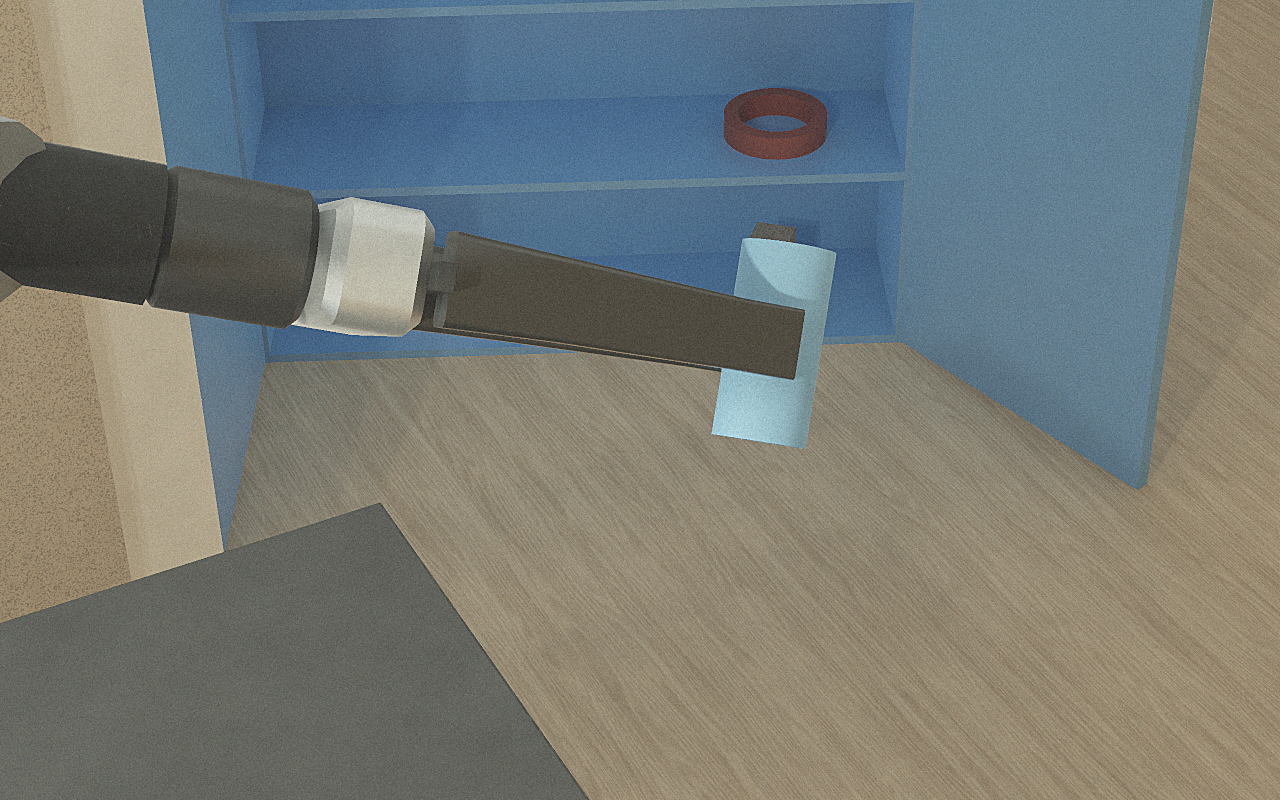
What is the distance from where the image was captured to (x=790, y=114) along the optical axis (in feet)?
8.068

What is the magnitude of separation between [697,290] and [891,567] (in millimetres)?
1478

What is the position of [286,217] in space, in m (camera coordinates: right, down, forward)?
(-0.104, -0.054, 0.713)

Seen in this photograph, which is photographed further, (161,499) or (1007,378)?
(1007,378)

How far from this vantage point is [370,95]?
2488 millimetres

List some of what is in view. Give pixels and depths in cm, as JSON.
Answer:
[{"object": "cylinder", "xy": [768, 396], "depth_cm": 76.8}]

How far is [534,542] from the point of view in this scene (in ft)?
7.319

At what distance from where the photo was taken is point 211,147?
2.180 metres

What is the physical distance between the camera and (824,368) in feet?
8.041

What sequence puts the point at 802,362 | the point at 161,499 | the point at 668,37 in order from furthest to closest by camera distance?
the point at 668,37 > the point at 161,499 > the point at 802,362

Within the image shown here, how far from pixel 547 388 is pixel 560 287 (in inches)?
67.44

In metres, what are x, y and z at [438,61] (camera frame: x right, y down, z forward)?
(-0.206, -0.345, 2.468)

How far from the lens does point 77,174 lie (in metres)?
0.695

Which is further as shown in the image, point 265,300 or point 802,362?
point 802,362

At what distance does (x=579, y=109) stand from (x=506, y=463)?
15.55 inches

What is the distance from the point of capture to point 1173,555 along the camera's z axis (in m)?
2.203

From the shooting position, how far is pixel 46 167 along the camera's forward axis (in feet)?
2.273

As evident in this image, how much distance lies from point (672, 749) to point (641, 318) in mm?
1313
